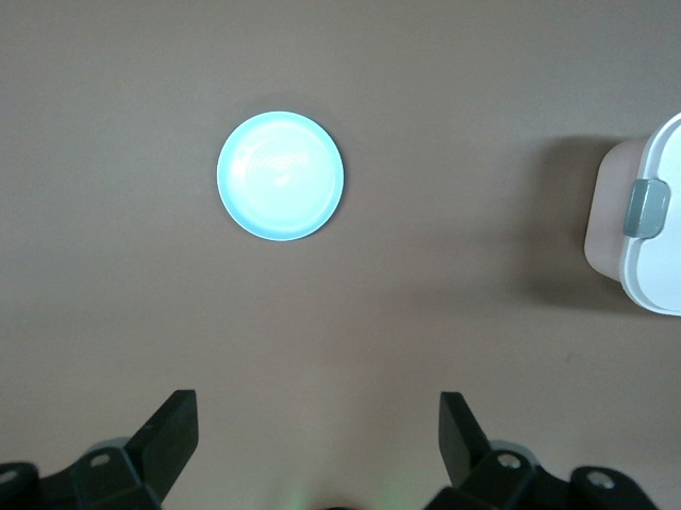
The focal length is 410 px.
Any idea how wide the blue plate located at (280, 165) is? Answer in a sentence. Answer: The blue plate located at (280, 165) is roughly 18.5 cm across.
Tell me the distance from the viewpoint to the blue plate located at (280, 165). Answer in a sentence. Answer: From where the picture was taken, the blue plate located at (280, 165) is about 60.8 cm away.
